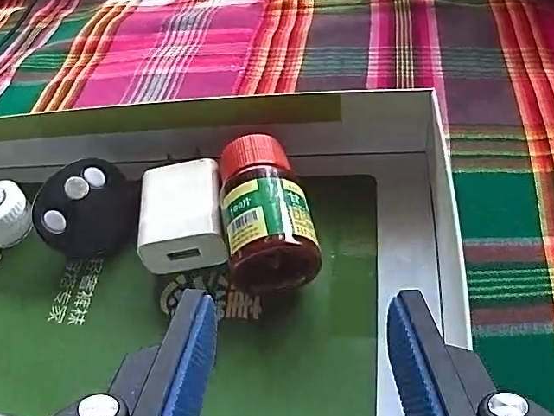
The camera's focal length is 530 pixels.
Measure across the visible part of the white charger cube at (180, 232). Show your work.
Actual span: about 4.3 cm
Endpoints: (170, 164), (186, 271)
Apparent span = sqrt((186 - 170)^2 + (271 - 164)^2) = 108 px
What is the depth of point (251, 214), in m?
0.17
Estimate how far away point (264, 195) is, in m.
0.18
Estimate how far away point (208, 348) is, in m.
0.11
